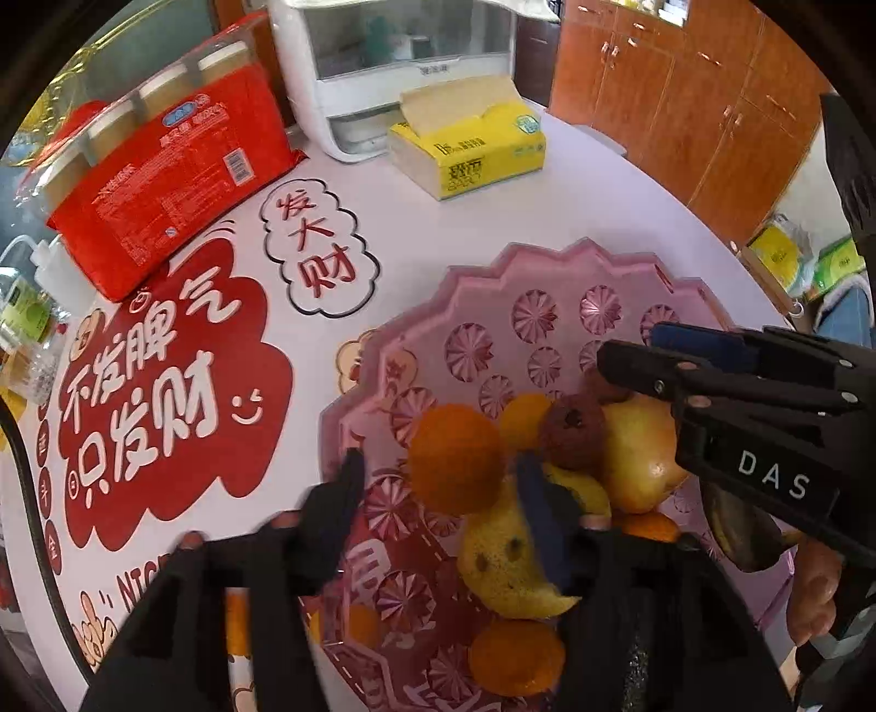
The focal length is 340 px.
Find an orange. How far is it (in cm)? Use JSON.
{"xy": [455, 460], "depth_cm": 12.7}
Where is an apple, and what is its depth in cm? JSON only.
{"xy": [641, 455], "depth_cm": 12.3}
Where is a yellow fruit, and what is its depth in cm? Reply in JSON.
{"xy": [509, 548], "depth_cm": 10.7}
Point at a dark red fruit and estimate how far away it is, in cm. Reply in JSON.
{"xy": [572, 433], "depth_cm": 12.7}
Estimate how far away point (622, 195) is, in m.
0.29
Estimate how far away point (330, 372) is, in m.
0.21
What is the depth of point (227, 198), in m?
0.28
